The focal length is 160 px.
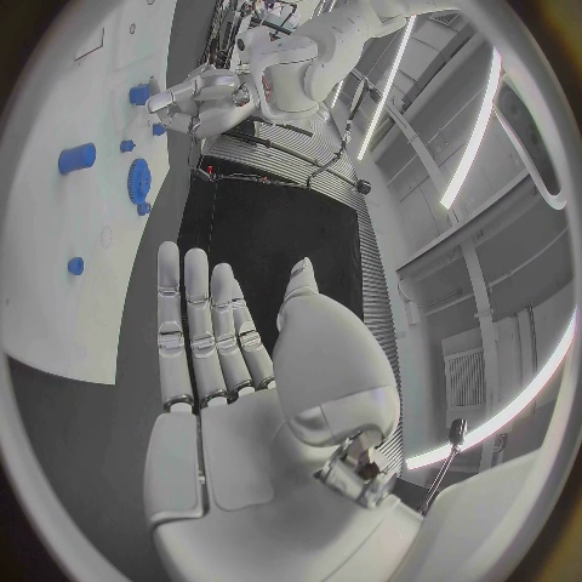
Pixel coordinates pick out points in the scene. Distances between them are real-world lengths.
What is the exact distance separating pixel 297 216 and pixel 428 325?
2.362m

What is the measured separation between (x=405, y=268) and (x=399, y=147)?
2.023 m

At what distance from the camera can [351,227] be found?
51.62 inches

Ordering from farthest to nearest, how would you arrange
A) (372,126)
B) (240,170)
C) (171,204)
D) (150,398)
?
(372,126) → (240,170) → (171,204) → (150,398)

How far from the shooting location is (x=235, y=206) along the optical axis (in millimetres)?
921

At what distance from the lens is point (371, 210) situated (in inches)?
74.84

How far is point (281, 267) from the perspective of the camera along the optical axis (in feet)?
3.263

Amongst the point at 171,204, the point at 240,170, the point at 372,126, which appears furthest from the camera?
the point at 372,126

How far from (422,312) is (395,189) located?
1.863 meters

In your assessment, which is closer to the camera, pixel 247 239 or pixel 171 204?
pixel 171 204

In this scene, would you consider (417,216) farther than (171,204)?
Yes

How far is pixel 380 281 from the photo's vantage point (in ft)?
5.069

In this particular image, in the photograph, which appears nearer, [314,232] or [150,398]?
[150,398]

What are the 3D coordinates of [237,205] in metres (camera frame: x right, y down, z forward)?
(-0.294, -0.422, 0.926)

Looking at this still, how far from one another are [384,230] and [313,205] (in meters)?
1.361

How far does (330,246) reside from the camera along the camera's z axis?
1.180 metres

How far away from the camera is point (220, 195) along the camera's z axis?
2.911 feet

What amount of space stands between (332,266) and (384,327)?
83.1cm

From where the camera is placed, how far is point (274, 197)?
3.415 feet

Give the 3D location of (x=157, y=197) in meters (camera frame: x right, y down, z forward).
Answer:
(-0.288, -0.171, 0.279)

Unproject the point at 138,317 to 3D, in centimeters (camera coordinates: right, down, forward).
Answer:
(-29.5, 4.2, 25.1)

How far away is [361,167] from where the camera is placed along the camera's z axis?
7.168ft

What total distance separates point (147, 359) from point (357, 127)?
14.101 feet
